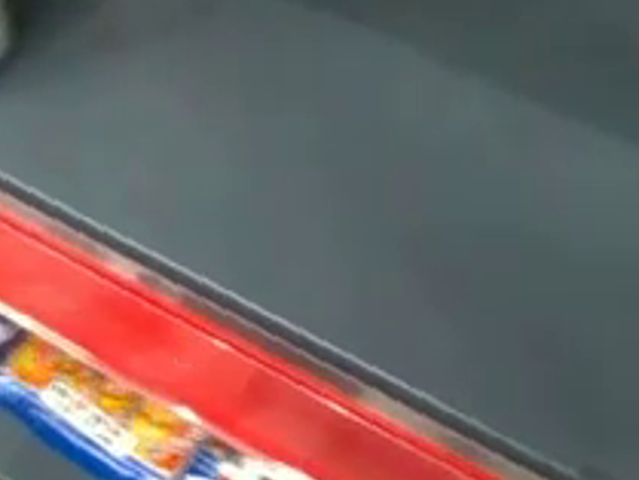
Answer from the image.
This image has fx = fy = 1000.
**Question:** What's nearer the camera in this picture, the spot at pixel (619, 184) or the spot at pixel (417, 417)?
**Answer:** spot at pixel (417, 417)

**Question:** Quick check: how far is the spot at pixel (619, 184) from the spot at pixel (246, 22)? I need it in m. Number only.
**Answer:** 0.154

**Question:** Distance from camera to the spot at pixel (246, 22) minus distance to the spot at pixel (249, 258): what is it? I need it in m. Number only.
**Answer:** 0.069

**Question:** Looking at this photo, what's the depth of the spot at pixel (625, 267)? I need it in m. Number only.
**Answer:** 0.351

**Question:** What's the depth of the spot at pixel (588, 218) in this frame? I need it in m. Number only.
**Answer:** 0.362

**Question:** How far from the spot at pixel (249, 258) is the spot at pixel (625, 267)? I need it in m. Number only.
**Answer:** 0.127

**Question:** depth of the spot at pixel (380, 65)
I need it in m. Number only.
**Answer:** 0.397

